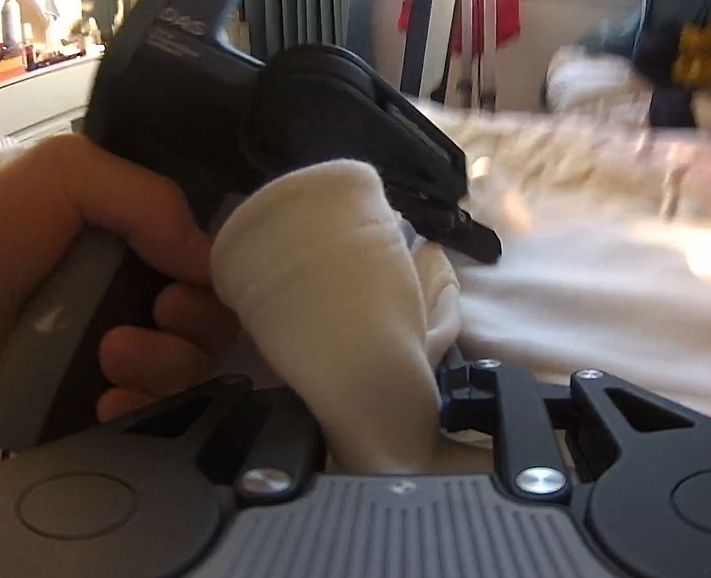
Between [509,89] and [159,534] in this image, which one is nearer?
[159,534]

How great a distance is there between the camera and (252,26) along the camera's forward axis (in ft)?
5.420

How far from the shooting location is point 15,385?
108 mm

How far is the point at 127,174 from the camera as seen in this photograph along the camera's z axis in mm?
122

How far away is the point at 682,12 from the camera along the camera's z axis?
3.187ft

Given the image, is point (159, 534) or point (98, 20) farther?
point (98, 20)

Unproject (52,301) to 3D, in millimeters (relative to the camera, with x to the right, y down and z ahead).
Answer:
(-90, 6, 119)

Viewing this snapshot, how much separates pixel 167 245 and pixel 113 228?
0.72 inches

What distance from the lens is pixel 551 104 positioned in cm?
103.9

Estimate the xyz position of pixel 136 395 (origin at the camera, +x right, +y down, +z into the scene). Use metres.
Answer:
(-0.066, 0.033, 0.128)

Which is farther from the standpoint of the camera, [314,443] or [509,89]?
[509,89]

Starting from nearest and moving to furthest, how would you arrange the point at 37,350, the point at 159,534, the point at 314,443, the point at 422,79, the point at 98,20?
the point at 159,534
the point at 314,443
the point at 37,350
the point at 422,79
the point at 98,20

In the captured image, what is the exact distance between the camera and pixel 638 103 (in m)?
0.899

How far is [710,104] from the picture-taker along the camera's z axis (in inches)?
32.00

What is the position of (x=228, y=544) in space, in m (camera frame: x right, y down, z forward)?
(-0.016, 0.032, 0.051)

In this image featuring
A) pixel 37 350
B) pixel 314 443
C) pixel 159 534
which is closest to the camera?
pixel 159 534

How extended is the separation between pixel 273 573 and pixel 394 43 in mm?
1793

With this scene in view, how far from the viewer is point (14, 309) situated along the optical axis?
11.3 cm

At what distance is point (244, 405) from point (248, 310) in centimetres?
1.8

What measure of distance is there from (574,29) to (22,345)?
1.652 m

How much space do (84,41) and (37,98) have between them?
1.778 ft

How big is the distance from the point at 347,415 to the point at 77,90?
4.304 feet

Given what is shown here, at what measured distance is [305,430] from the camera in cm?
7.6
